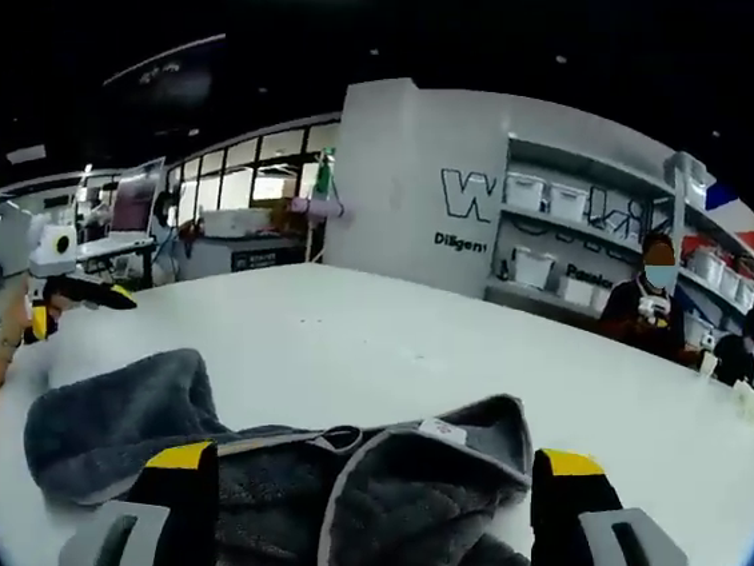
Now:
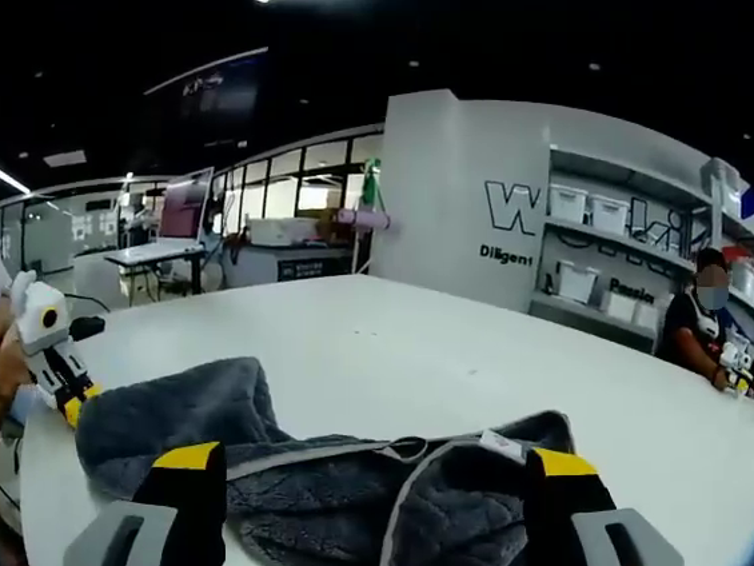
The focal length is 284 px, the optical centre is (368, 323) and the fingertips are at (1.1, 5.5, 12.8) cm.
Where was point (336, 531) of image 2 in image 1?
[272, 527]
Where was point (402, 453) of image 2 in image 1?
[335, 443]
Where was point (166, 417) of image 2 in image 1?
[105, 414]
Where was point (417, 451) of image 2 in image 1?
[351, 441]
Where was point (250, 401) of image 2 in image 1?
[185, 393]
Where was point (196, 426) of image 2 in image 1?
[134, 421]
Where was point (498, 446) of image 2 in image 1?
[439, 433]
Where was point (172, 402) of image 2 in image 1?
[112, 398]
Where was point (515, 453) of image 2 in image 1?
[458, 440]
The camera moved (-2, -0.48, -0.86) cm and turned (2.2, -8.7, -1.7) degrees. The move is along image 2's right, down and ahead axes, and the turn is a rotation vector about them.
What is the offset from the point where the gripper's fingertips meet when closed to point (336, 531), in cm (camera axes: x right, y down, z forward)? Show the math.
Same point in image 1: (272, 527)
Lens distortion: too large to triangulate
Depth ≈ 13.3 cm
Right of the camera ≈ -1.9 cm
Down from the camera ≈ 12.2 cm
From the fingertips = (right, down, depth) - fingertips = (-1.9, 12.2, 13.3) - (1.1, 5.5, 12.8) = (-3.0, 6.7, 0.5) cm
Would closing now pinch that exact spot? no
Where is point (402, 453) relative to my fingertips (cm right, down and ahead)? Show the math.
Same point in image 1: (335, 443)
Lens distortion: too large to triangulate
Depth ≈ 17.1 cm
Right of the camera ≈ 2.2 cm
Down from the camera ≈ 8.5 cm
From the fingertips = (right, down, depth) - fingertips = (2.2, 8.5, 17.1) - (1.1, 5.5, 12.8) = (1.1, 3.0, 4.3) cm
Would closing now pinch that exact spot? no
